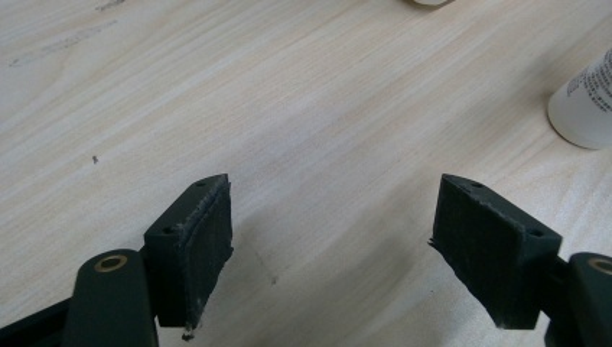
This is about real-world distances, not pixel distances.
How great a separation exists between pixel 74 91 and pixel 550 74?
8.48 inches

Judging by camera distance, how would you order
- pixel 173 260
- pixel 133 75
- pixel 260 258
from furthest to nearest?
pixel 133 75 > pixel 260 258 > pixel 173 260

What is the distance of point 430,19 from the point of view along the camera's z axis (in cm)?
15.5

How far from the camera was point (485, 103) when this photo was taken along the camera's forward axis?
13.8 cm

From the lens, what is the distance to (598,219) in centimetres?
11.9

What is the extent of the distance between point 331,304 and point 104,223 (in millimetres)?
87

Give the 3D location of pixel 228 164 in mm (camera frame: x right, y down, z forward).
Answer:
(-30, -3, 123)

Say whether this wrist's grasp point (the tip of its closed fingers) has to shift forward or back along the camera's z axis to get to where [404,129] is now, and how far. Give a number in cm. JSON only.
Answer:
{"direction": "forward", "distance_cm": 1.9}

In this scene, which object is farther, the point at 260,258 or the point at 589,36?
the point at 589,36

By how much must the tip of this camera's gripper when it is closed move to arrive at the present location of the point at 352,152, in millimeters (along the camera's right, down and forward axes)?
(9, -15, 14)

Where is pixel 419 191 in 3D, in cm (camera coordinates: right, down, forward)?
(4.5, 0.7, 12.1)

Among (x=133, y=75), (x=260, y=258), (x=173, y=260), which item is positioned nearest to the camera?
(x=173, y=260)

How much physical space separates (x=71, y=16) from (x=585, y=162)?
24.1 cm

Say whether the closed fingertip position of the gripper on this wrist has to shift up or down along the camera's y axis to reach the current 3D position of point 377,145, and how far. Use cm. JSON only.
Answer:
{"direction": "up", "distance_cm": 1.8}

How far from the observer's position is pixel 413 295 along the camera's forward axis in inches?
4.22

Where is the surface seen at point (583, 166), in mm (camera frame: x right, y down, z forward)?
(115, -2, 127)

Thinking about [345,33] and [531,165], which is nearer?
[531,165]

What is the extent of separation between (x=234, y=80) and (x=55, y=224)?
88mm

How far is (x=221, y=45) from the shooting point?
146 mm

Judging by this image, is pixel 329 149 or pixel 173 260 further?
pixel 329 149

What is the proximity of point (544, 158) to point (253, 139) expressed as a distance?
0.121 metres

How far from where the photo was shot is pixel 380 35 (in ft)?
0.494

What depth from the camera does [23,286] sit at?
105 millimetres

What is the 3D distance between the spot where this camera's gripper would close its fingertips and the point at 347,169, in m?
0.015

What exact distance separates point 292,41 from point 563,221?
0.446 feet

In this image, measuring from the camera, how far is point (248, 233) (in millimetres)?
114

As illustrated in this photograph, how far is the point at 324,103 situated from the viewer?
0.443ft
